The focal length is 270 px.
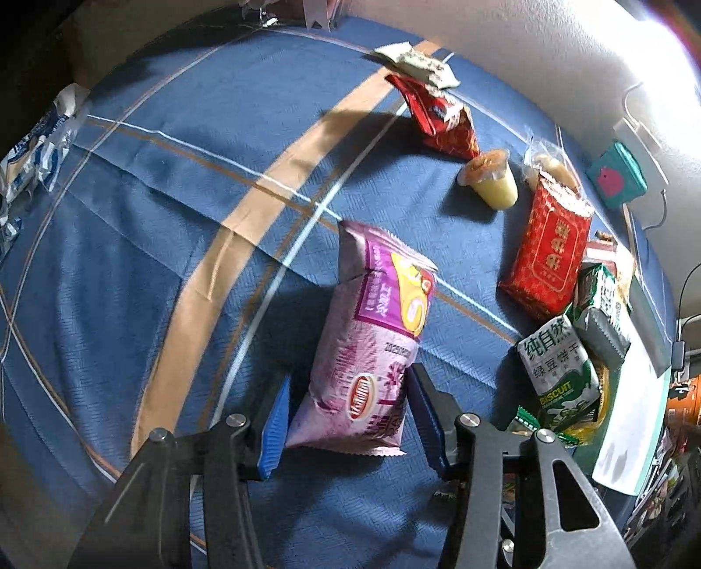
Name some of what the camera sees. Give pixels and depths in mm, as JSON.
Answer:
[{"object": "purple chip bag", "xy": [373, 342], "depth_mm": 102}, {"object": "red pack", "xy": [548, 254], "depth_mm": 152}, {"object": "jelly cup", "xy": [491, 182], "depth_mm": 149}, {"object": "red pouch", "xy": [443, 118], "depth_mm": 137}]

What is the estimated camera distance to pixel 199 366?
0.391 ft

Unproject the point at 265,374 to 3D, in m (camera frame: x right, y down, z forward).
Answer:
(-0.041, 0.037, 0.125)

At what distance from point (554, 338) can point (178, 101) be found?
13.66 inches

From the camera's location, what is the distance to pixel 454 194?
173 millimetres

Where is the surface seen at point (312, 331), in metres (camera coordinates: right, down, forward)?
(-0.018, 0.016, 0.134)

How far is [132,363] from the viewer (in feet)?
0.363

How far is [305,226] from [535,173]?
0.192 metres

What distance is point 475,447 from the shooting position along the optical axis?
6.3cm

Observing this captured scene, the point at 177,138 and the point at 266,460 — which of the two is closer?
the point at 266,460

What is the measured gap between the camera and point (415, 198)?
16.5 centimetres

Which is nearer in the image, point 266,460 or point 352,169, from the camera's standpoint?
point 266,460

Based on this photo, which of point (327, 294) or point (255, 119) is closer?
point (327, 294)

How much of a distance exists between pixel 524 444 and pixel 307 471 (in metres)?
0.103

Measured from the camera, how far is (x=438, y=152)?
181mm

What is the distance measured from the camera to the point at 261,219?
143 millimetres

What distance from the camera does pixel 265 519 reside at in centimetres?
10.5

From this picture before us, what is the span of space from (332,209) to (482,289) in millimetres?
106
